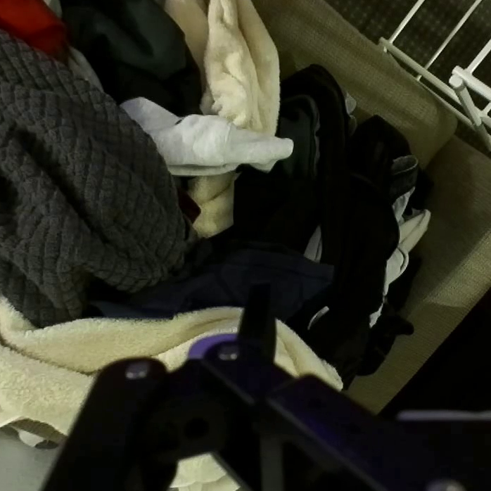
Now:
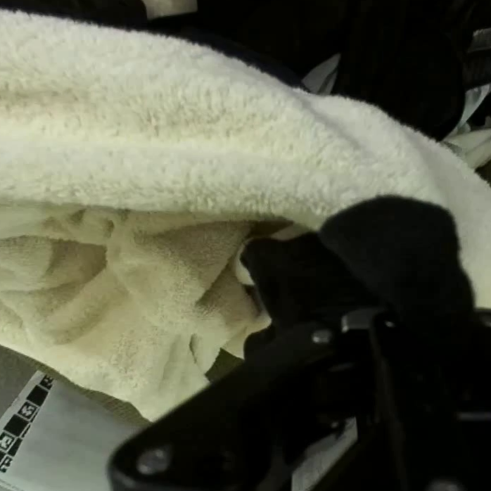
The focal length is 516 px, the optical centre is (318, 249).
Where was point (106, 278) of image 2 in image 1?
hidden
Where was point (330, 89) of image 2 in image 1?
[320, 251]
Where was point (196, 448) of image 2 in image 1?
on the gripper
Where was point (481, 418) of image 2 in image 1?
on the gripper
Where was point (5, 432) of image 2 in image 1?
out of view
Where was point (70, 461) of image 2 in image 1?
out of view
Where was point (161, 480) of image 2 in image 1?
on the gripper
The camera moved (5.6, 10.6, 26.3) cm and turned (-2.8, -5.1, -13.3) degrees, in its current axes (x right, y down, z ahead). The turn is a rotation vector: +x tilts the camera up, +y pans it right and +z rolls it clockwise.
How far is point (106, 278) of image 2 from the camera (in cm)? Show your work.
In image 1: hidden, so can't triangulate
Depth by eye ≈ 19.5 cm
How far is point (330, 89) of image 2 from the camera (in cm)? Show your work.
In image 1: (320, 251)
Lens distortion: small
Corrected for the turn = (320, 251) rotated by (2.8, 5.1, 13.3) degrees = (368, 232)
Shift in y = 232 − 89 = 143 px
Pixels from centre = 232 − 249 = -17 px
Depth = (focal length × move down − pixels from centre × move ahead) ÷ shift = (516 × 10.6 − (-17) × 26.3) ÷ 143 = (5469.6 − (-447.1)) ÷ 143 = 5916.7 ÷ 143 = 41.4 cm
